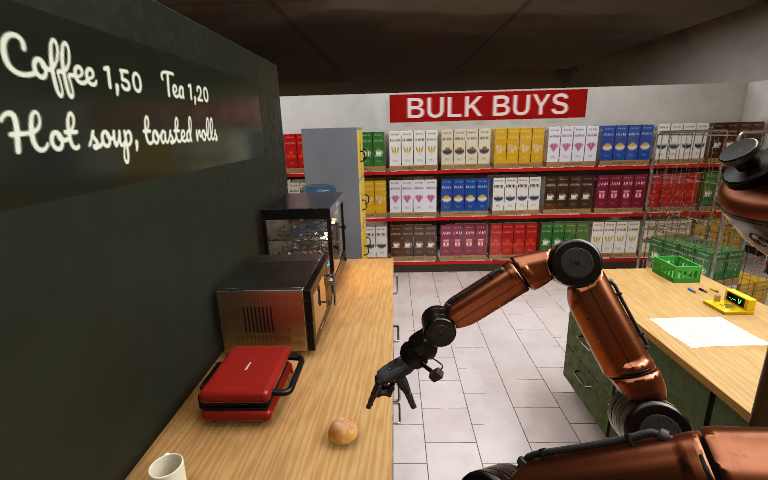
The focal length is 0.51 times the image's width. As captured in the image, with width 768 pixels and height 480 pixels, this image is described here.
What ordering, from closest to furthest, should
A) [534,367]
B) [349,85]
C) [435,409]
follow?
[435,409]
[534,367]
[349,85]

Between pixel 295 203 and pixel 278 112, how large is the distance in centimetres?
72.0

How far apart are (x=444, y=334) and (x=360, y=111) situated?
4.60m

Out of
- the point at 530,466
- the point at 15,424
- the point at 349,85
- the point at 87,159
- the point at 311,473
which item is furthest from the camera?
the point at 349,85

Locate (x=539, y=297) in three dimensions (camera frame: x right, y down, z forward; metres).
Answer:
(1.661, 0.614, 4.336)

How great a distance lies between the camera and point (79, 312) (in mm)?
965

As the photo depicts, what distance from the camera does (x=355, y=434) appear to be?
1.22 metres

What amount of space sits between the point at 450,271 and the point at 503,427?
279.4 cm

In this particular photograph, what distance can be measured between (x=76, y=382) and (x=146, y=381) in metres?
0.28

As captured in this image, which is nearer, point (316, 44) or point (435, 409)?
point (435, 409)

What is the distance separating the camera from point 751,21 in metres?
5.48

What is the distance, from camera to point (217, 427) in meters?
1.29

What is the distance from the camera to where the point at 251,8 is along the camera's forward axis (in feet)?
16.39

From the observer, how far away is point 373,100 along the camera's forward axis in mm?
5010

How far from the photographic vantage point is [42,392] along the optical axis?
861 millimetres

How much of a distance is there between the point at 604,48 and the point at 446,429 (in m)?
8.82

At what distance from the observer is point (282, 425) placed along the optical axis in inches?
50.98

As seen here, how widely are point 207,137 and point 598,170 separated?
194.94 inches

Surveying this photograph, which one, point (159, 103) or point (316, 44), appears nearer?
point (159, 103)

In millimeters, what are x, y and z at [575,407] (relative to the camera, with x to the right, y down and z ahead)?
(1247, 1091, 2644)

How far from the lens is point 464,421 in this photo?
2.54 meters

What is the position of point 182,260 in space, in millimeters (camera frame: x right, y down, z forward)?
(-712, 72, 1434)

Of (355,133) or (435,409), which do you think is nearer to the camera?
(435,409)
